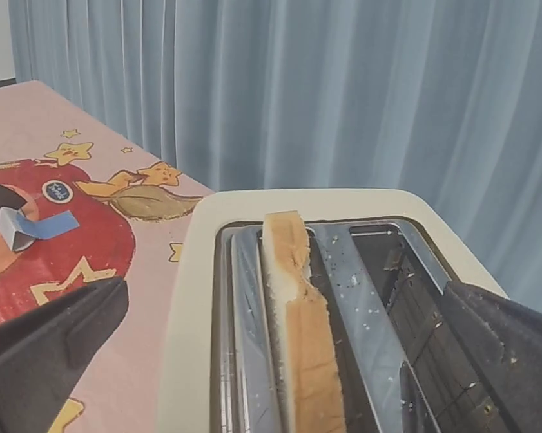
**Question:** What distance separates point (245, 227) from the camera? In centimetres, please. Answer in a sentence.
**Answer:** From the viewpoint of this photo, point (245, 227) is 15.3 cm away.

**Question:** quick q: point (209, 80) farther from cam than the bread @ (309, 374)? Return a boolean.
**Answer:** True

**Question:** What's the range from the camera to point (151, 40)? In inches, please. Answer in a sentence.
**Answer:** Looking through the camera, point (151, 40) is about 44.2 in away.

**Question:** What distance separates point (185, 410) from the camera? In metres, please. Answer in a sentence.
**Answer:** The z-distance from the camera to point (185, 410) is 0.090 m.

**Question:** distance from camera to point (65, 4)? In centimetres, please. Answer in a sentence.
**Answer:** The camera sees point (65, 4) at a depth of 153.5 cm.

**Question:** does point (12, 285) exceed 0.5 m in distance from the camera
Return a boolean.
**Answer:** False

